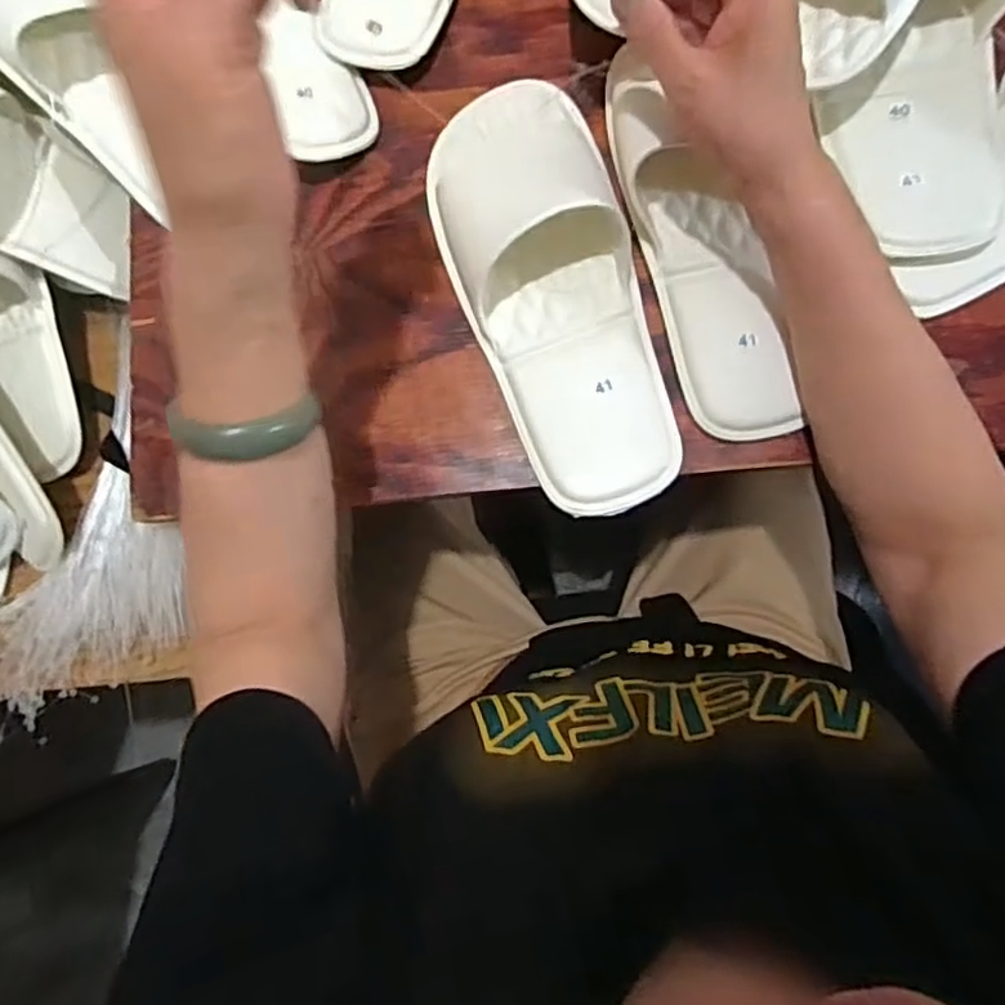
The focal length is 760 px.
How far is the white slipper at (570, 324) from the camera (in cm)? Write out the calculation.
Edges: (482, 95), (631, 509)
Real span across the view: about 25.2 cm
Span in pixels = sqrt((631 - 482)^2 + (509 - 95)^2) = 440 px
Distance = focal length * real span / span in pixels = 760 * 25.2 / 440 = 43.5 cm
